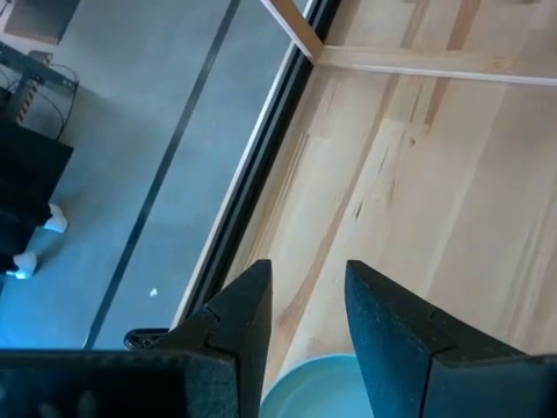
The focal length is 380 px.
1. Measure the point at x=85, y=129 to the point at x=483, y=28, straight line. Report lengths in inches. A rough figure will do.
Straight-line distance, the point at x=85, y=129 to the point at x=483, y=28: 99 inches.
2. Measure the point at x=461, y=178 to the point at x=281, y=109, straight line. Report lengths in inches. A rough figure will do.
Straight-line distance, the point at x=461, y=178 to the point at x=281, y=109: 7 inches.
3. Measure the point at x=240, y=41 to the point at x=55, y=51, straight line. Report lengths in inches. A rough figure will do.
Straight-line distance, the point at x=240, y=41 to the point at x=55, y=51: 80 inches.
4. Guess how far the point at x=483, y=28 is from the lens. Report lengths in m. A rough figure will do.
The point at x=483, y=28 appears at a camera distance of 0.31 metres.
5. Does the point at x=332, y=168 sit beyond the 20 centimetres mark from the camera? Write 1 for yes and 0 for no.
1
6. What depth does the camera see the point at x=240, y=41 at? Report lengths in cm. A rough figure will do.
The point at x=240, y=41 is at a depth of 178 centimetres.
